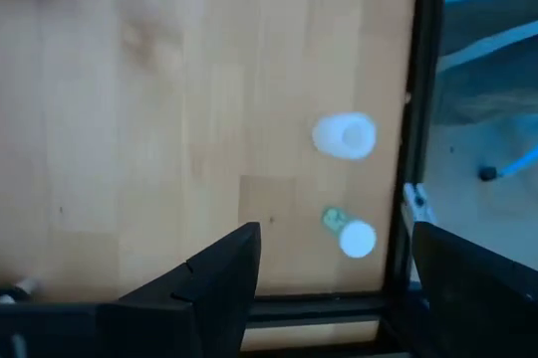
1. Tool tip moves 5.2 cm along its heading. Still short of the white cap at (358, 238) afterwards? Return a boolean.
true
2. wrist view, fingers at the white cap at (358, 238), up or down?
down
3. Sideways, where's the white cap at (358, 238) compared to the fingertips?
right by 2.8 cm
